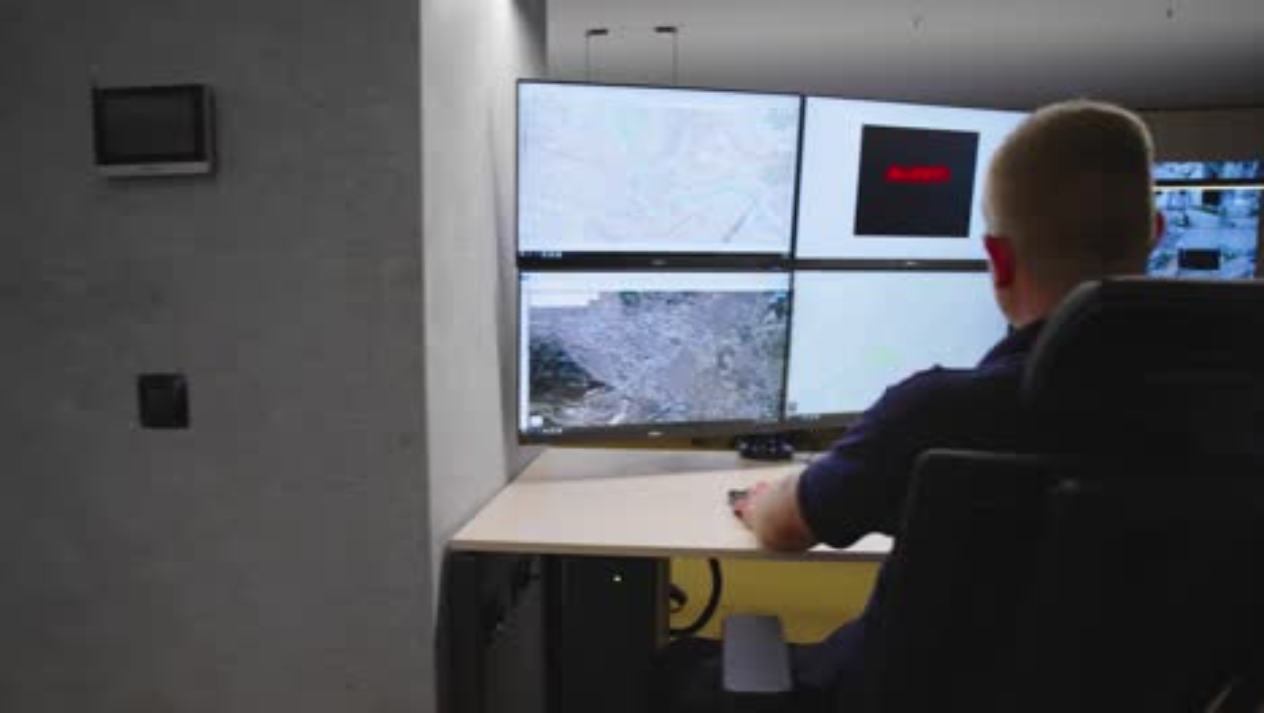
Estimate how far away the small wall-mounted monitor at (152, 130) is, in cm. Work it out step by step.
Edges: (92, 130), (213, 130)
Physical size ~ 20.9 cm
Size in the image = 213 - 92 = 121 px
Focal length ~ 870 px
Depth = focal length * physical size / size in the image = 870 * 20.9 / 121 = 150.3 cm
